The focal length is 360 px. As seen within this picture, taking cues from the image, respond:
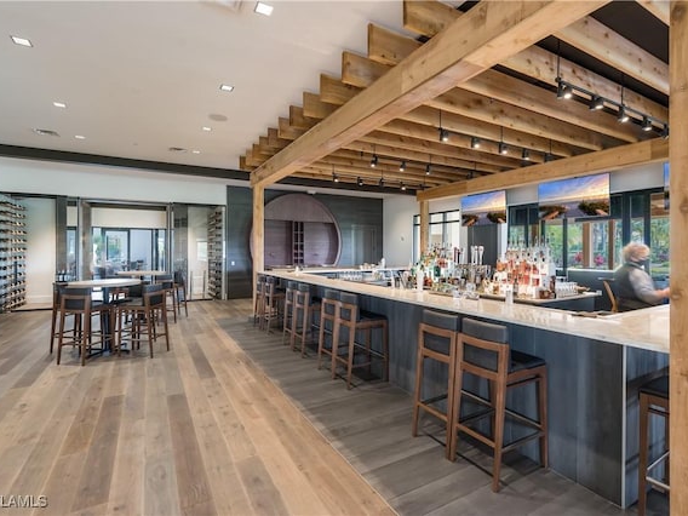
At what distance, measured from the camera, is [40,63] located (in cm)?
361

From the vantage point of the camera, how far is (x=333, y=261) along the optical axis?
11.0 meters

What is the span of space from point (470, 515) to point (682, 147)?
194 cm

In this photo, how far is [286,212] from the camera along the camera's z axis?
1019 cm

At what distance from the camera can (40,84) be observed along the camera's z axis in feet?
13.4

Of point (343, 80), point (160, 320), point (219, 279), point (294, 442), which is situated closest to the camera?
point (294, 442)

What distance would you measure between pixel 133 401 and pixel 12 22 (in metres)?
3.31

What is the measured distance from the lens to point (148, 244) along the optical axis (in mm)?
9915

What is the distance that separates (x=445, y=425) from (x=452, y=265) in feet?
6.23

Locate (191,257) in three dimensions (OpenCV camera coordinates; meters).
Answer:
(-4.02, -0.02, 9.59)

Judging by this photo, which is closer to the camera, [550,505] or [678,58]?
[678,58]

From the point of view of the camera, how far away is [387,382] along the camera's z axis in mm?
3665

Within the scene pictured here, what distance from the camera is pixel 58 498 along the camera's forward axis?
6.58ft

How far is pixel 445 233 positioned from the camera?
34.9 feet

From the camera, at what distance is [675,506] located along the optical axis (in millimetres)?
1354

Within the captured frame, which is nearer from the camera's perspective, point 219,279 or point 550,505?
point 550,505

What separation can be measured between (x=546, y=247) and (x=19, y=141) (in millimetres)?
8168

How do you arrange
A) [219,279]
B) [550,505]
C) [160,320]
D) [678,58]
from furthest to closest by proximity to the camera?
[219,279] > [160,320] > [550,505] > [678,58]

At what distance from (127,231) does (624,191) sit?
1160cm

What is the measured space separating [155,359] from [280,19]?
13.2ft

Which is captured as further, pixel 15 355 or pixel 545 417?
pixel 15 355

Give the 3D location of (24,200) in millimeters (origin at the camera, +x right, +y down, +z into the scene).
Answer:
(-7372, -1331, 8443)

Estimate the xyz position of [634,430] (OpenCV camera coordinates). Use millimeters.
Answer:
(1588, 943, 1922)
